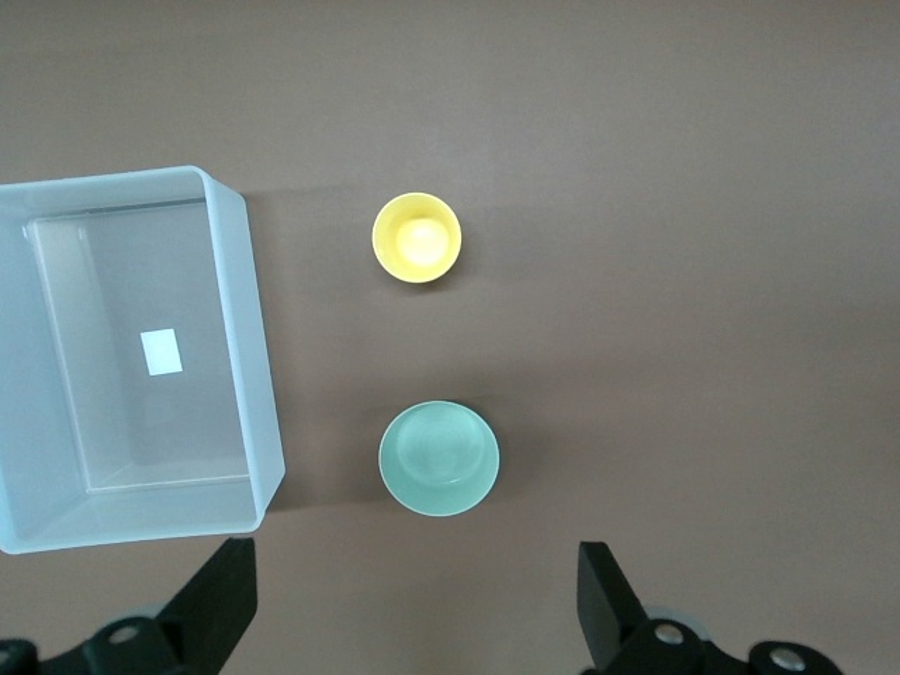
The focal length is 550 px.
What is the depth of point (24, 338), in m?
0.531
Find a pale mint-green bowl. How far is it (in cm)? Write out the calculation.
Pixel: (439, 456)
Edges: (378, 458), (498, 458)
Size in the image = 498 - 378 = 120 px
Real size ≈ 12.3 cm
Depth = focal length * real size / size in the image = 550 * 12.3 / 120 = 56.4 cm
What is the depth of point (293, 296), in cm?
55.8
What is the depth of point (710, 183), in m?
0.539
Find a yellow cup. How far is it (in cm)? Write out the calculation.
Pixel: (416, 235)
Edges: (416, 193), (416, 281)
Size in the image = 281 - 193 = 88 px
Real size ≈ 8.5 cm
Depth = focal length * real size / size in the image = 550 * 8.5 / 88 = 53.1 cm
